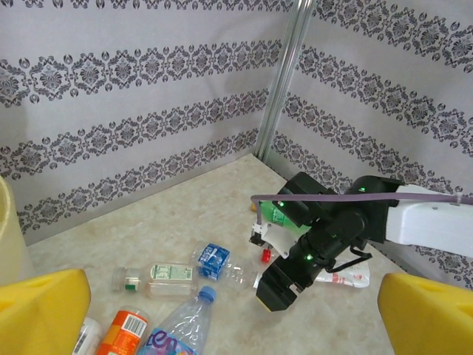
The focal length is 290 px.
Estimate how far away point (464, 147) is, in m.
0.579
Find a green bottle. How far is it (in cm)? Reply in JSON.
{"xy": [270, 212], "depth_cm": 74.7}
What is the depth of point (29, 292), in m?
0.074
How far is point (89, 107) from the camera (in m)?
0.523
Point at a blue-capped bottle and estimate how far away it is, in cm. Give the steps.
Location: (217, 264)
Edges: (218, 280), (230, 252)
Size in pixels = sqrt((230 - 218)^2 + (280 - 252)^2) = 30 px
True size: about 6.3 cm
Distance = focal length * true size / size in pixels = 290 * 6.3 / 30 = 60.9 cm
